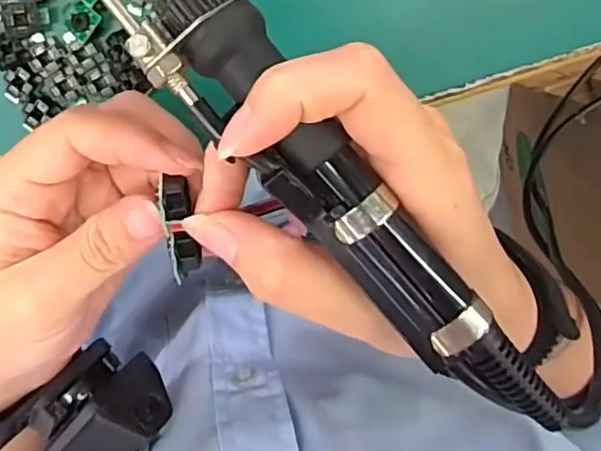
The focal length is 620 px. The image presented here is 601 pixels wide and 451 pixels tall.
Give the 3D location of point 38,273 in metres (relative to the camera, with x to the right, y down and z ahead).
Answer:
(-0.080, 0.013, 0.193)

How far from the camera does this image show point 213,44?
0.496ft

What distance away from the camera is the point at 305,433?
26.3cm

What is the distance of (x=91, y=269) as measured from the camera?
19.4cm

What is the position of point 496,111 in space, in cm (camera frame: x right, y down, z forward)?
(16.8, -10.1, 53.5)

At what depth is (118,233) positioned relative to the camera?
19.1 centimetres

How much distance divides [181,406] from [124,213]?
118mm

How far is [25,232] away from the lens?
0.647 ft

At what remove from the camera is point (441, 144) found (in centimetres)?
16.1

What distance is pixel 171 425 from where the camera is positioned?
10.60 inches

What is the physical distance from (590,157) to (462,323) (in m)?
0.67

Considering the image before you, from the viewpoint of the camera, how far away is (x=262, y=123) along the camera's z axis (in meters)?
0.14

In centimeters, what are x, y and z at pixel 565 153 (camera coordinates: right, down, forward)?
(32.9, -9.4, 78.2)

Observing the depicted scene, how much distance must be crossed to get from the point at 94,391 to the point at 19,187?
10.1 centimetres

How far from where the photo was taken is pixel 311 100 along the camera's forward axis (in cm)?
14.2
